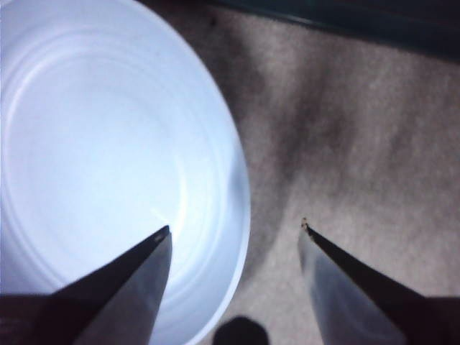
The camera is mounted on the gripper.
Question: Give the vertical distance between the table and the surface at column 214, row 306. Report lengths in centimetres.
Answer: 2.1 cm.

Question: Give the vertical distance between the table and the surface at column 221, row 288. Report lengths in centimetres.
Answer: 1.8 cm.

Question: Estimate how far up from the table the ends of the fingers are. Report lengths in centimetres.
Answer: 4.0 cm.

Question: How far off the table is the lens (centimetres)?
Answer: 15.0 cm.

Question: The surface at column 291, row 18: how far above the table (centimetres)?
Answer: 0.0 cm.

